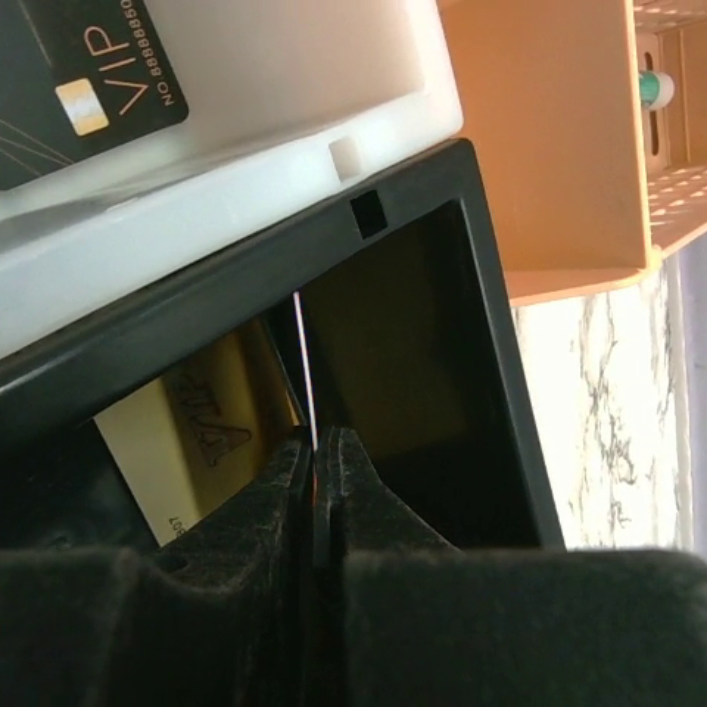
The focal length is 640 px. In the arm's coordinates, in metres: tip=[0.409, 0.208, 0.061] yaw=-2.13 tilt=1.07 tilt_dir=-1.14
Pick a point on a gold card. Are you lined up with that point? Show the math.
Gold card: pixel (305, 361)
Going straight down, the gripper lands at: (232, 420)
Error right in the image ≈ 0.015 m
Error up in the image ≈ 0.015 m
Image right, in the arm's axes = (cos(yaw), sin(yaw)) = (cos(-2.13), sin(-2.13)) = (-0.531, -0.848)
Image up, in the arm's axes = (-sin(yaw), cos(yaw)) = (0.848, -0.531)
Move = error right × image right + error up × image up = 0.015 × (-0.531, -0.848) + 0.015 × (0.848, -0.531) = (0.005, -0.021) m
Goal = tip + move = (0.409, 0.208) + (0.005, -0.021) = (0.414, 0.187) m
Distance to move = √(0.005² + (-0.021)²) = 0.022 m
Lined up (within 0.02 m)? 0.022 ≥ 0.02, so no
